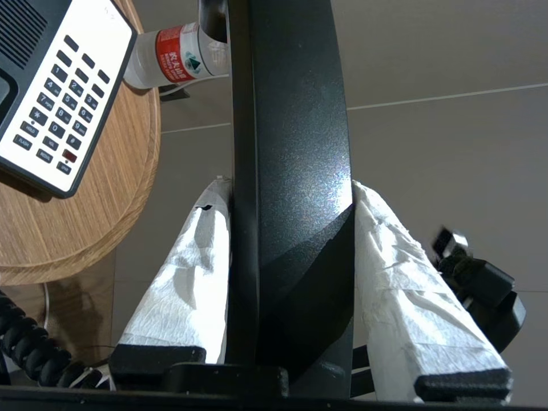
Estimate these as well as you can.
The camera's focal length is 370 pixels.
From where the picture was taken, the spot at (61,172) is about 33.7 cm away.
Of the spot at (390,100) and the spot at (536,298), the one farther from the camera is the spot at (390,100).
From the lens, the spot at (59,218) is about 37.2 cm away.
Weighing the spot at (307,239) against the spot at (107,171) for camera distance, the nearer is the spot at (307,239).
The spot at (149,89) lies at roughly 53.0 cm from the camera.
